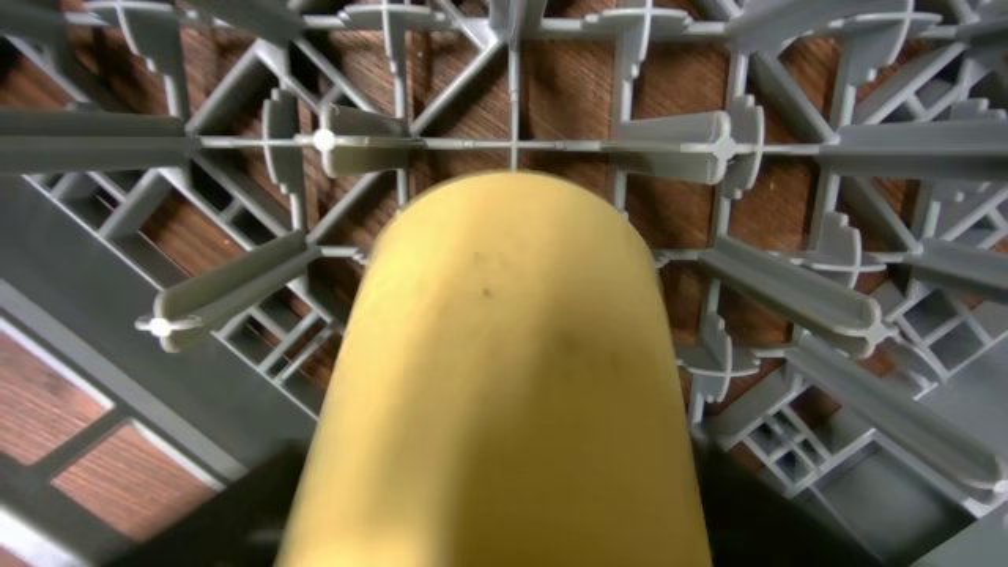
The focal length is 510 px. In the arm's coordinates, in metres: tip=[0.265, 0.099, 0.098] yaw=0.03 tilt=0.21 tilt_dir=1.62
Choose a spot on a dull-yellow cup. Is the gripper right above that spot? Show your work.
Dull-yellow cup: at (504, 380)
Where the gripper would land: (504, 307)
Offset right in the image ~ 0.001 m
Offset up in the image ~ 0.024 m (as if seen from straight overhead; perspective puts the point's pixel below the landing spot)
Image right, in the arm's axes = (cos(yaw), sin(yaw)) = (cos(0.03), sin(0.03)) = (1.000, 0.030)
Image up, in the arm's axes = (-sin(yaw), cos(yaw)) = (-0.030, 1.000)
Move = offset right * image right + offset up * image up = 0.001 * (1.000, 0.030) + 0.024 * (-0.030, 1.000) = (0.000, 0.024) m
Goal = tip + move = (0.265, 0.099) + (0.000, 0.024) = (0.265, 0.123) m
Length of the move = sqrt(0.000**2 + 0.024**2) = 0.024 m
Lined up (within 0.02 m)? 0.024 >= 0.02, so no
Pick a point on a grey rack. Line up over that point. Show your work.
Grey rack: at (758, 142)
Where the gripper would land: (504, 307)
Offset right in the image ~ 0.076 m
Offset up in the image ~ 0.061 m
Image right, in the arm's axes = (cos(yaw), sin(yaw)) = (cos(0.03), sin(0.03)) = (1.000, 0.030)
Image up, in the arm's axes = (-sin(yaw), cos(yaw)) = (-0.030, 1.000)
Move = offset right * image right + offset up * image up = 0.076 * (1.000, 0.030) + 0.061 * (-0.030, 1.000) = (0.074, 0.063) m
Goal = tip + move = (0.265, 0.099) + (0.074, 0.063) = (0.339, 0.162) m
Length of the move = sqrt(0.074**2 + 0.063**2) = 0.097 m
Already lined up (within 0.02 m)? 0.097 >= 0.02, so no
